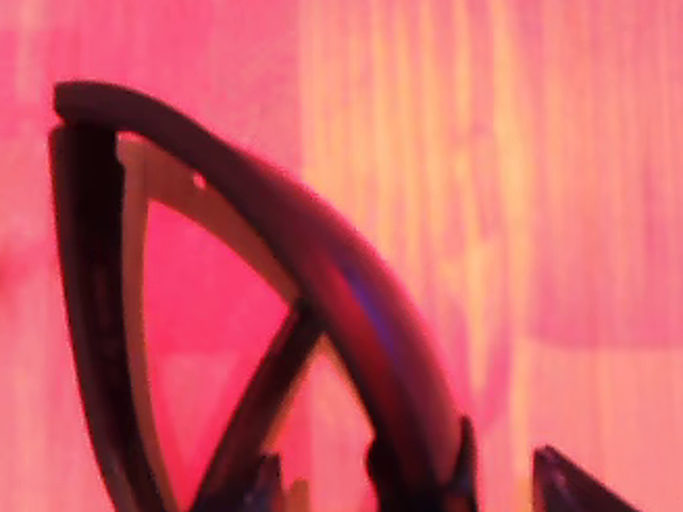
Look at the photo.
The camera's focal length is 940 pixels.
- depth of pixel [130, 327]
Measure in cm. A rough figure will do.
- About 16 centimeters
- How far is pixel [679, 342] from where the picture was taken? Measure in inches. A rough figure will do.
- About 6 inches
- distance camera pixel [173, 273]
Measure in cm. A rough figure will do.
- About 16 centimeters
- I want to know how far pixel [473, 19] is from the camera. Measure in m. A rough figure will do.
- About 0.16 meters
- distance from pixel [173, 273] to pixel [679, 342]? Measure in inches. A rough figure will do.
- About 3 inches
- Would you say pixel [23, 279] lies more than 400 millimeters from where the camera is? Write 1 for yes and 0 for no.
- 0
